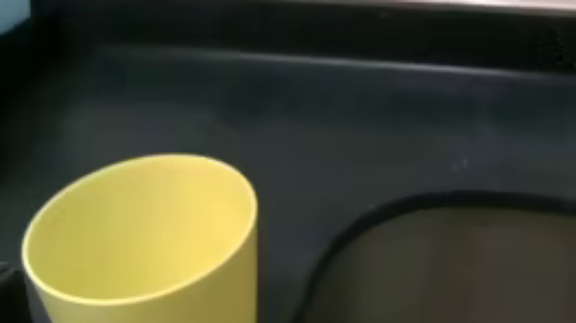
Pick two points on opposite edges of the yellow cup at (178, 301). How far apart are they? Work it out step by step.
Real size ≈ 6.7 cm
Edges: (44, 301), (256, 301)
Size in pixels = 256 − 44 = 212 px
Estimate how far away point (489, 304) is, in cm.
31.6
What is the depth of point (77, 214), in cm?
25.5
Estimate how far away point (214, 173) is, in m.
0.27
